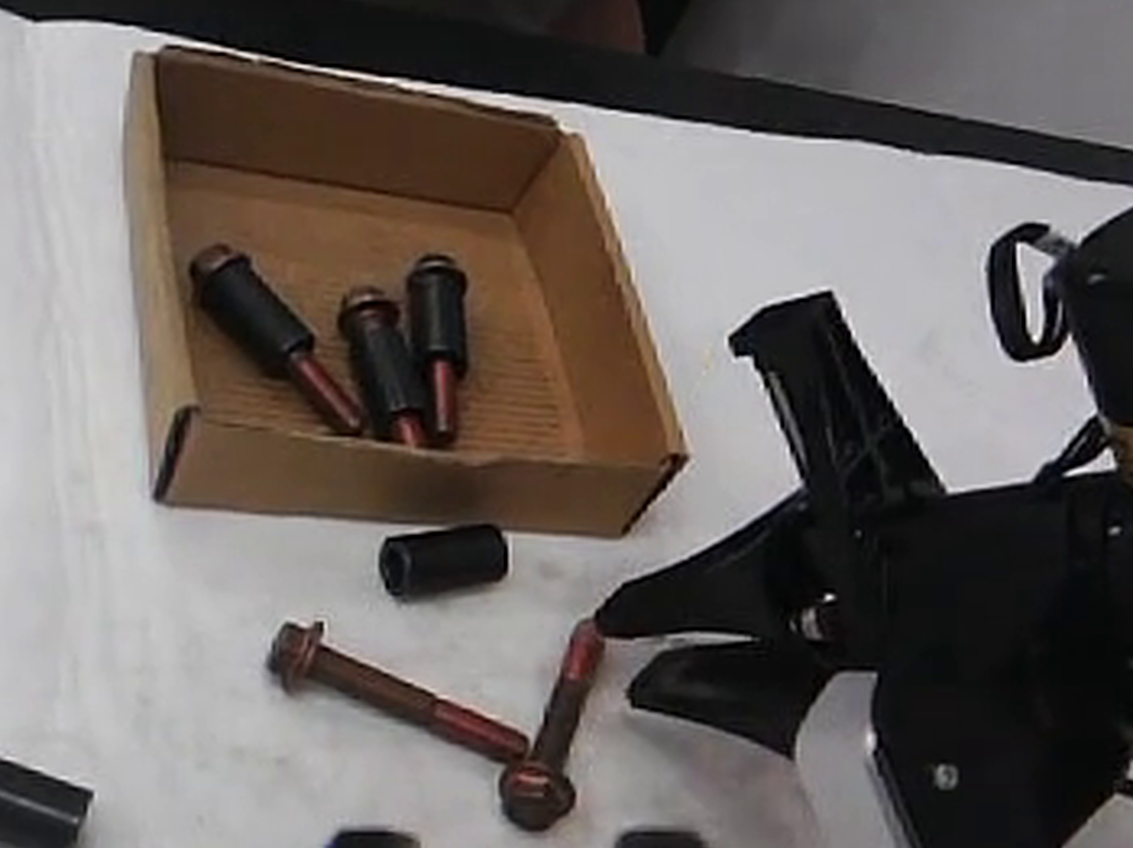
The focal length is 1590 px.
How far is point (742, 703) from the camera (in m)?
0.408
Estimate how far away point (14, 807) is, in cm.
35.2
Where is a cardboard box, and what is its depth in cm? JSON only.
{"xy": [331, 176], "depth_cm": 54.6}
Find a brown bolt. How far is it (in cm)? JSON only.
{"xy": [302, 661], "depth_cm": 40.8}
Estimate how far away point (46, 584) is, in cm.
40.9
